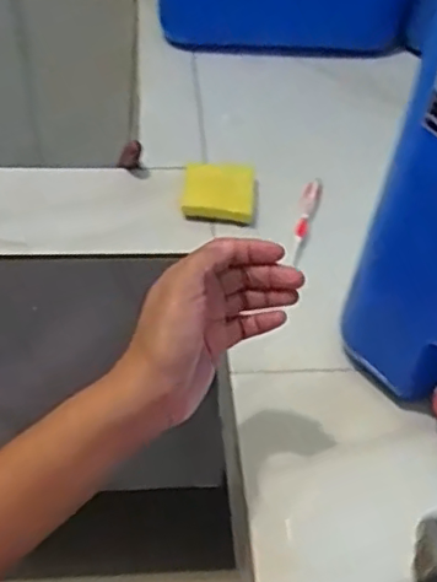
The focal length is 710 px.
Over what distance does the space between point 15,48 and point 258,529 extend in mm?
920

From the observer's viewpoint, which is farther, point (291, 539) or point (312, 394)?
point (312, 394)

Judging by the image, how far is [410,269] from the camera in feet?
1.797

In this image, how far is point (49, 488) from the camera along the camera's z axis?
400mm

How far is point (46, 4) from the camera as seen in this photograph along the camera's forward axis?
1.030m

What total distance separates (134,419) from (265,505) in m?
0.192

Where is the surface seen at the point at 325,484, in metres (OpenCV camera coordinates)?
(0.082, 0.148, 0.550)

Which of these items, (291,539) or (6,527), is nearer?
(6,527)

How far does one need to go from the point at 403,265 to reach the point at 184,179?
285 millimetres

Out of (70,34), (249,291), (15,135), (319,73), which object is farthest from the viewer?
(15,135)

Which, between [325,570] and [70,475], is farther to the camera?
[325,570]

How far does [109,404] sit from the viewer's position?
1.289 feet

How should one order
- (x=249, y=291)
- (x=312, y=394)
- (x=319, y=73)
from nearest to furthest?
1. (x=249, y=291)
2. (x=312, y=394)
3. (x=319, y=73)

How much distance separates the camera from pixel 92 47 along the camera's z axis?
3.718 ft

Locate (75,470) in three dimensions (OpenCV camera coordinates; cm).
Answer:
(-8.0, 10.1, 39.9)

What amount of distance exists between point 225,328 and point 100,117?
0.884 metres

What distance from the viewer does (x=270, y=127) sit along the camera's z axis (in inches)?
38.83

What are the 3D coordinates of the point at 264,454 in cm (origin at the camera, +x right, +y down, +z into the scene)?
(3.6, 12.9, 56.5)

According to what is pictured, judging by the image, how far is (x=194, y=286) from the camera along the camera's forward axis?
0.402 m

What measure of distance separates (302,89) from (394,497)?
0.598 meters

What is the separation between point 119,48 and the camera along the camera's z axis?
3.776 feet

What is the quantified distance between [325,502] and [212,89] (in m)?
0.606

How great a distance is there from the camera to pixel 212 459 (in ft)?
3.171
